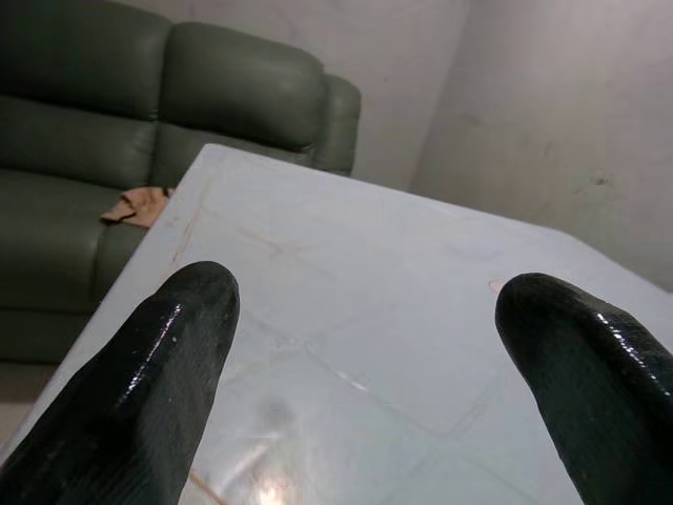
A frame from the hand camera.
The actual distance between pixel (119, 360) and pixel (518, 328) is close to 0.078 meters.
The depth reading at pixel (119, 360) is 0.062 meters.
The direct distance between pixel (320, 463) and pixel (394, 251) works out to 0.323 meters.
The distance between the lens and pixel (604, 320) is 0.072 meters.
